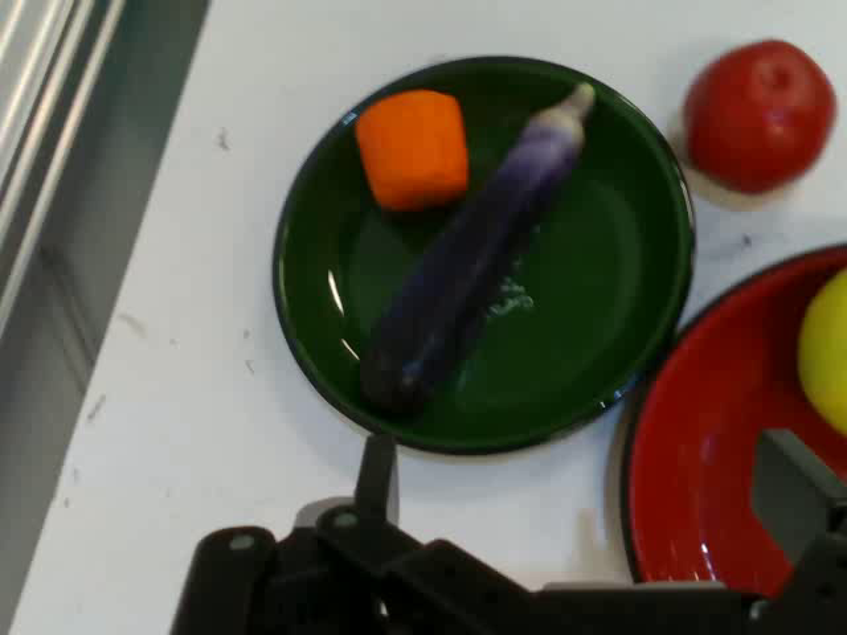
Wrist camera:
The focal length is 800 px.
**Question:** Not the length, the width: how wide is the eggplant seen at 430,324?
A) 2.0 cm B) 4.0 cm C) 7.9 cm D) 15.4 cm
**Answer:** B)

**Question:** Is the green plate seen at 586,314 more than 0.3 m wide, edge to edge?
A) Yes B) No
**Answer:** B)

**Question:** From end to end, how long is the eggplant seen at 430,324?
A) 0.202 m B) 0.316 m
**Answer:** A)

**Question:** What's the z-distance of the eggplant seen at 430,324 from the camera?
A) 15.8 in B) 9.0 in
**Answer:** A)

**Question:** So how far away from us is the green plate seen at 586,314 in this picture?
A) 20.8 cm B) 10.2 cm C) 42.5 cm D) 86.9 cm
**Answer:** C)

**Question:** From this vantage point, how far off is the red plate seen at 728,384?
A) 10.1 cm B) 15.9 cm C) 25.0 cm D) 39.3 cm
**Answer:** D)

